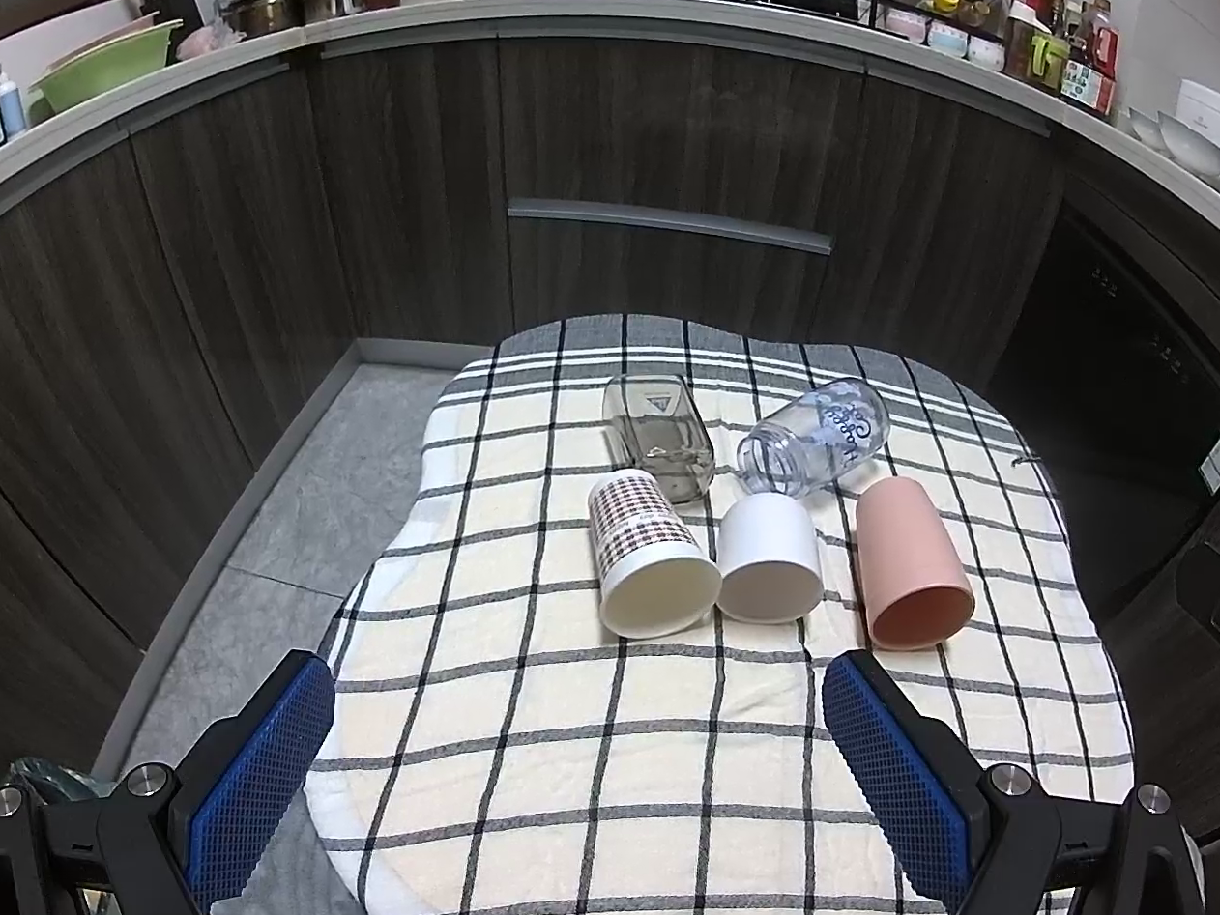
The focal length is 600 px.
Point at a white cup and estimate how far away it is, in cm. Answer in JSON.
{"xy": [769, 557], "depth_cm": 33.1}
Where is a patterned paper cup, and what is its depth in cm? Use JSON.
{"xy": [657, 579], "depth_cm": 33.0}
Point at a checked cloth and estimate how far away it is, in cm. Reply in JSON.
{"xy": [582, 818], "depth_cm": 28.5}
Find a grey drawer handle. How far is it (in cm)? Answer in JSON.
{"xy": [523, 208], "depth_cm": 100.7}
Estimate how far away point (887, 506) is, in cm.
36.3
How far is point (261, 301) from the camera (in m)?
0.925
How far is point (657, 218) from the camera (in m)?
0.976
